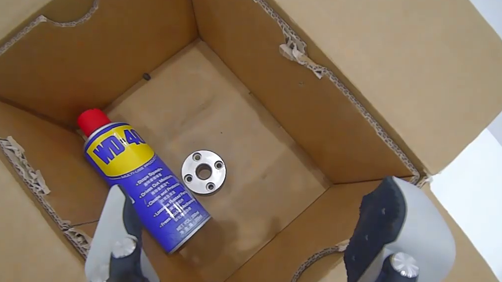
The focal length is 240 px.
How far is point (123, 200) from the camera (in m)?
0.100
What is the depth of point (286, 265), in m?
0.224
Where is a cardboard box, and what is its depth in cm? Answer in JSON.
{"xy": [319, 55], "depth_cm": 18.3}
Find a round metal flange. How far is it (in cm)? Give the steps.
Position in the image: (202, 167)
Opposite edges: (181, 172), (225, 172)
Apparent span = 225 − 181 = 44 px
Physical span ≈ 5.6 cm
Depth = focal length × physical span / apparent span = 240 × 5.6 / 44 = 30.5 cm
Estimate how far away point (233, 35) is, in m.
0.257
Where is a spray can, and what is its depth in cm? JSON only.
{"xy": [167, 210], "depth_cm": 25.5}
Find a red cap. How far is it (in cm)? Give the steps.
Position in the image: (92, 118)
Opposite edges: (79, 128), (104, 113)
Apparent span = √((104 − 79)² + (128 − 113)²) = 29 px
Physical span ≈ 3.3 cm
Depth = focal length × physical span / apparent span = 240 × 3.3 / 29 = 27.3 cm
